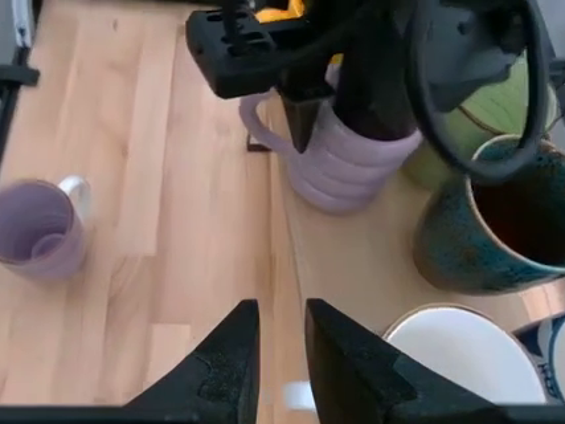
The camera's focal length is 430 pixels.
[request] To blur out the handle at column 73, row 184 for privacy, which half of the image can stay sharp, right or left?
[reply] right
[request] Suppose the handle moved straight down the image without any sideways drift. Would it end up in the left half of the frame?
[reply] yes
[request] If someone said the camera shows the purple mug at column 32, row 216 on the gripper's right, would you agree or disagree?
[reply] disagree
